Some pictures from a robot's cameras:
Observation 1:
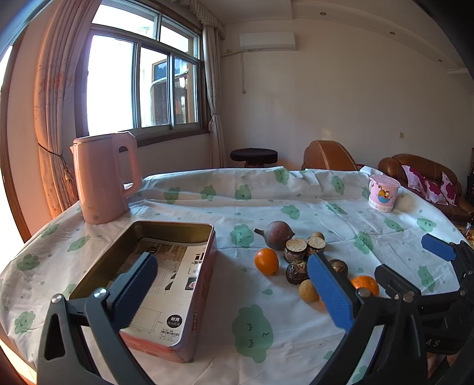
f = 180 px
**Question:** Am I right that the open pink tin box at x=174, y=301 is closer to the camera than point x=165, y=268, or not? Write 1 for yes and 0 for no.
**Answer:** 1

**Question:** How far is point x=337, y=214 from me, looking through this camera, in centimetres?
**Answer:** Roughly 38 cm.

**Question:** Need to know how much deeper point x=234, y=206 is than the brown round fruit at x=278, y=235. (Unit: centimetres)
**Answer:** Roughly 17 cm.

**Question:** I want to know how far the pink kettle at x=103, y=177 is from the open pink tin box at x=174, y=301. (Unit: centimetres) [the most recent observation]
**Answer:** Roughly 34 cm.

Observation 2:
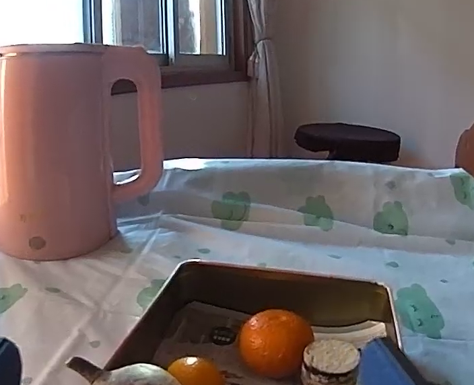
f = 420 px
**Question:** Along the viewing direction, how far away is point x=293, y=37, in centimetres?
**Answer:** Roughly 255 cm.

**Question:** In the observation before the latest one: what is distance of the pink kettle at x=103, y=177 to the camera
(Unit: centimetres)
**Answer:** Roughly 35 cm.

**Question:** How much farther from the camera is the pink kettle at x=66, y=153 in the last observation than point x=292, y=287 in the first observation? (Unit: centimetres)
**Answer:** 16 cm.

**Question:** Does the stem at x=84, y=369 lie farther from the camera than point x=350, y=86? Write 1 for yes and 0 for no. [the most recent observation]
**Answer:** 0

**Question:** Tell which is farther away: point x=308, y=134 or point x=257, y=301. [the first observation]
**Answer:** Point x=308, y=134.

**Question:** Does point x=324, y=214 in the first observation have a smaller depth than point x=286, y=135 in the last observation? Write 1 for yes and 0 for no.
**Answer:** 1

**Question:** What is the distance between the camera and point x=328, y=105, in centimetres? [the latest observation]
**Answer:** Roughly 258 cm.

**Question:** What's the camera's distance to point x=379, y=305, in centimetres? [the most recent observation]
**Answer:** Roughly 27 cm.

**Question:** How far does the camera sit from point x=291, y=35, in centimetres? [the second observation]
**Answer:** Roughly 255 cm.

